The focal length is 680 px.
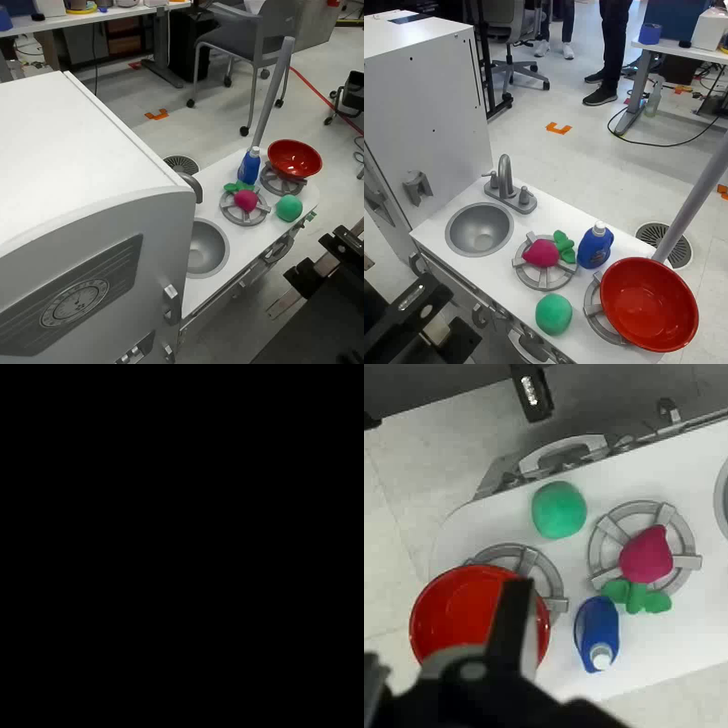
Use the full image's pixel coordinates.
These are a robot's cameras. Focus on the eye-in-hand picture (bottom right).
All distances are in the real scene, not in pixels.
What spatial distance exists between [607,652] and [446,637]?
200 millimetres

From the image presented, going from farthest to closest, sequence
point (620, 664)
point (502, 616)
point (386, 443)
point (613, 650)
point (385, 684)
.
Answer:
1. point (386, 443)
2. point (620, 664)
3. point (613, 650)
4. point (502, 616)
5. point (385, 684)

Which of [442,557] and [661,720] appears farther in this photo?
[661,720]

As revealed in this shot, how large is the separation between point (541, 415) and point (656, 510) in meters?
0.412

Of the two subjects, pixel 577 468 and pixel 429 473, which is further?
pixel 429 473

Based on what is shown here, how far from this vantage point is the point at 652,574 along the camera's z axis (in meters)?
0.786

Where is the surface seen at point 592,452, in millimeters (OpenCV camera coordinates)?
(64, -128, 921)

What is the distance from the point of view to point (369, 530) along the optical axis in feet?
4.323

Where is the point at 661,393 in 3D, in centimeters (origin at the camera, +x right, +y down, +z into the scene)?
(21.9, -28.7, 126.4)

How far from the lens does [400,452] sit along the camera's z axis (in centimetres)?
127.6

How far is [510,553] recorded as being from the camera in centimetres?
84.2

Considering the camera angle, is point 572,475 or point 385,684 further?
point 572,475

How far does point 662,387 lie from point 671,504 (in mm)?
493

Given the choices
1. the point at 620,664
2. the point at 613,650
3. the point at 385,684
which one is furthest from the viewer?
the point at 620,664

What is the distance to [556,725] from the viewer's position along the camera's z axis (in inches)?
3.67

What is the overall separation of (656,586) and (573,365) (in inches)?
22.04

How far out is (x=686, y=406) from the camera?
114.8 cm

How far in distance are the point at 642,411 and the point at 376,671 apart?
120.8 centimetres

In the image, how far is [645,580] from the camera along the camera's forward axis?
788 millimetres

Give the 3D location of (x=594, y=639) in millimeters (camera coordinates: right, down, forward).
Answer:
(57, 108, 785)

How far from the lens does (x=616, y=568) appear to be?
846 millimetres

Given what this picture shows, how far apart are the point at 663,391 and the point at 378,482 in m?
0.560

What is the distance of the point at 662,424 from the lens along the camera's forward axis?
98.3 cm
